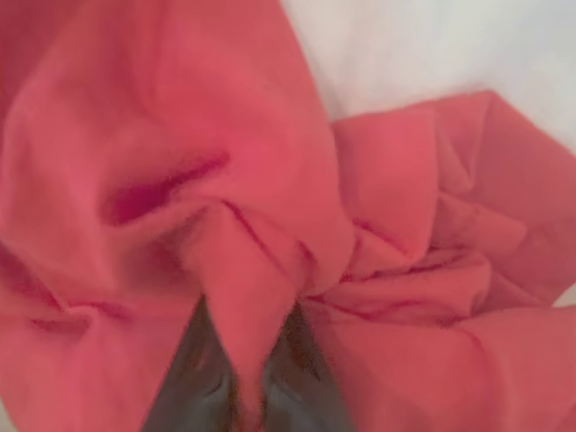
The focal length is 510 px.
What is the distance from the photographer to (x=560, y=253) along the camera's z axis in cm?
14.2

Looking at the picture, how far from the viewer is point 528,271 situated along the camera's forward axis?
14.4 centimetres

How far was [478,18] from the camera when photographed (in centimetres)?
12.5

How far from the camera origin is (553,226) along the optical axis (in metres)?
0.14
